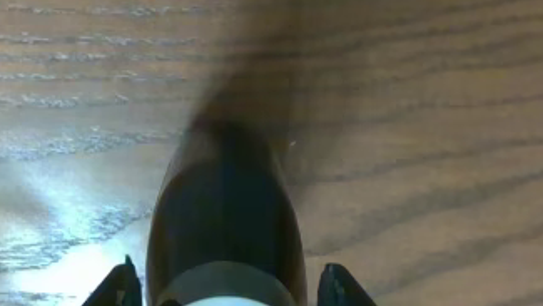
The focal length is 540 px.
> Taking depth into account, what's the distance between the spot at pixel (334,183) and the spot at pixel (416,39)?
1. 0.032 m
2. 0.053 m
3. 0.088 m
2.
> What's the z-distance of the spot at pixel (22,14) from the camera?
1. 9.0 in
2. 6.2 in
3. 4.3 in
2.
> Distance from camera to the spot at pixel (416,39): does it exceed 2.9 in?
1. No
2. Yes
2.
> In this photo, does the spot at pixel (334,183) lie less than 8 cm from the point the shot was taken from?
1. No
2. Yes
1.
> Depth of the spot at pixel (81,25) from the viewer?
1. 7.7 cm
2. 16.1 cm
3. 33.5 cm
2.
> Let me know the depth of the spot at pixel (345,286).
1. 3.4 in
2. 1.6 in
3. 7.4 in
1.
